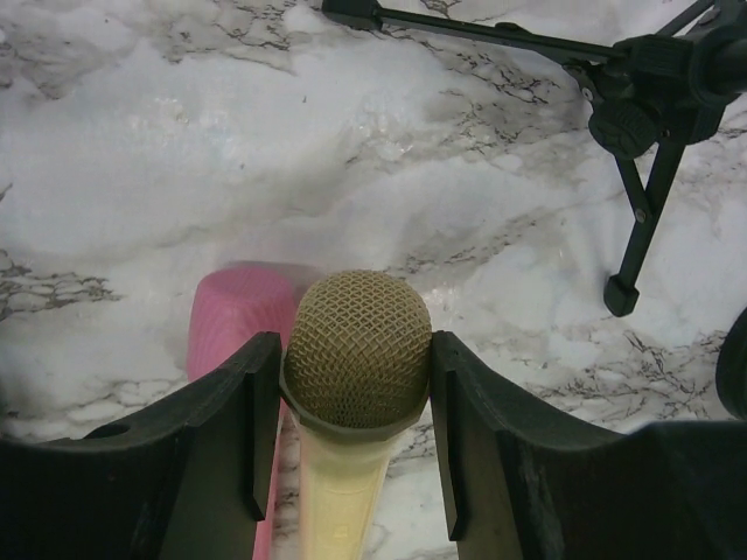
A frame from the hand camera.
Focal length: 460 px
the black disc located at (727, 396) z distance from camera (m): 0.274
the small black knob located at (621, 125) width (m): 0.022
